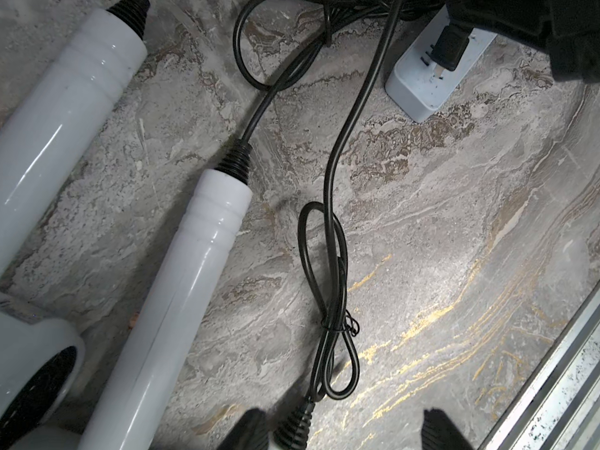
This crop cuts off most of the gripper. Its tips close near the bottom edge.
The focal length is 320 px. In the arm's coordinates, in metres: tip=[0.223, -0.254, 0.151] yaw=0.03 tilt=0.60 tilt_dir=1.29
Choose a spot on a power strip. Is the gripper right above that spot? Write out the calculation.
Power strip: at (422, 83)
Going straight down, the gripper lands at: (308, 341)
Error right in the picture ≈ 0.077 m
Error up in the picture ≈ 0.173 m
Picture right, in the arm's axes = (cos(yaw), sin(yaw)) = (cos(0.03), sin(0.03)) = (1.000, 0.030)
Picture up, in the arm's axes = (-sin(yaw), cos(yaw)) = (-0.030, 1.000)
Move = error right × picture right + error up × picture up = 0.077 × (1.000, 0.030) + 0.173 × (-0.030, 1.000) = (0.072, 0.175) m
Target = tip + move = (0.223, -0.254) + (0.072, 0.175) = (0.295, -0.079) m
Distance to move = √(0.072² + 0.175²) = 0.189 m
Lined up (within 0.02 m)? 0.189 ≥ 0.02, so no
